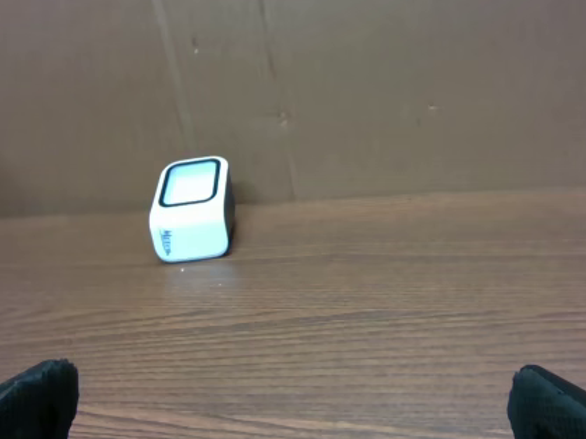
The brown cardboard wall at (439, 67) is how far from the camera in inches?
21.0 inches or so.
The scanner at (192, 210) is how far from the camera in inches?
20.5 inches or so.
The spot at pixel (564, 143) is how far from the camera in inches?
21.2 inches or so.
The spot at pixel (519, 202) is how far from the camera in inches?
21.4 inches or so.
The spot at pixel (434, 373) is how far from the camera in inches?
12.8 inches or so.
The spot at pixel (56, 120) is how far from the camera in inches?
27.2 inches or so.
